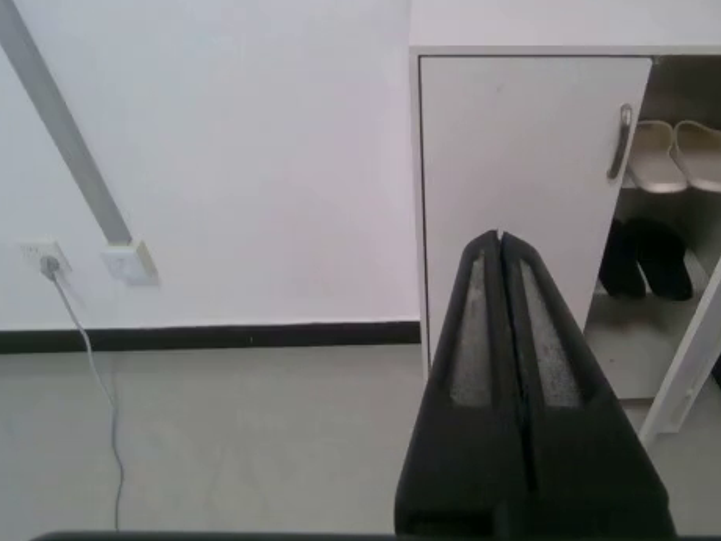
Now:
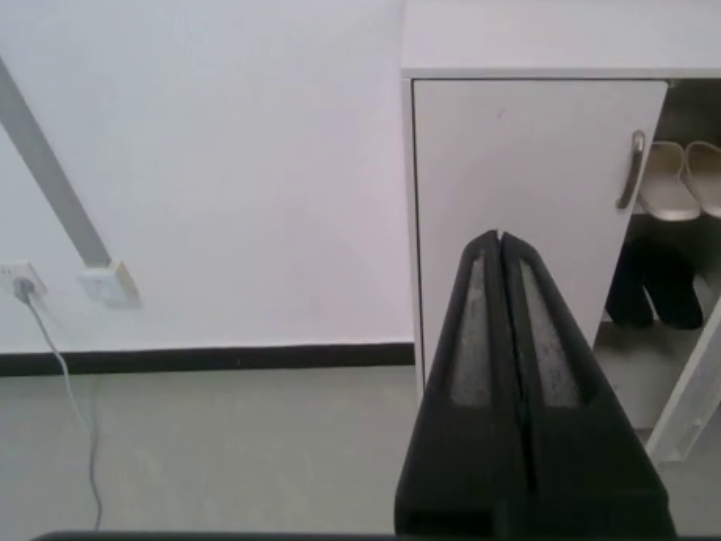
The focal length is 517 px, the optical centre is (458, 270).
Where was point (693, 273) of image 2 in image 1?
[684, 248]
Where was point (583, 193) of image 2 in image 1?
[576, 164]
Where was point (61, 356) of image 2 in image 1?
[86, 333]
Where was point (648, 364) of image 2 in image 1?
[643, 338]
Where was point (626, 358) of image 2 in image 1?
[622, 332]
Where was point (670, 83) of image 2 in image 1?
[654, 60]
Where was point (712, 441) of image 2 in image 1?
[704, 414]
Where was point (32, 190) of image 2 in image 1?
[60, 171]
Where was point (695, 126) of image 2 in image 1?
[683, 108]
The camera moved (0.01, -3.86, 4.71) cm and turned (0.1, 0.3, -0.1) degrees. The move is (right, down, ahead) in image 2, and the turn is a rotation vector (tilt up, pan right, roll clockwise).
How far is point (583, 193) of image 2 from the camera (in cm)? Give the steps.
In image 1: (576, 164)
Lens distortion: small
Without the rotation = (576, 164) rotated by (-0.1, -0.3, 0.1) degrees = (573, 165)
Disparity in y = 165 - 193 = -28 px
Pixels from centre = 165 - 270 = -105 px
Depth = (focal length · move down - pixels from centre · move ahead) / disparity = (517 · (-3.86) - (-105) · 4.71) / (-28) = (-1995.62 - (-494.55)) / (-28) = -1501.07 / (-28) = 53.6 cm
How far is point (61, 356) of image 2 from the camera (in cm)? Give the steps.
In image 1: (86, 333)
Lens distortion: small
Without the rotation = (86, 333) rotated by (-0.1, -0.3, 0.1) degrees = (82, 334)
Disparity in y = 334 - 356 = -22 px
Pixels from centre = 334 - 270 = 64 px
Depth = (focal length · move down - pixels from centre · move ahead) / disparity = (517 · (-3.86) - 64 · 4.71) / (-22) = (-1995.62 - 301.44) / (-22) = -2297.06 / (-22) = 104.4 cm
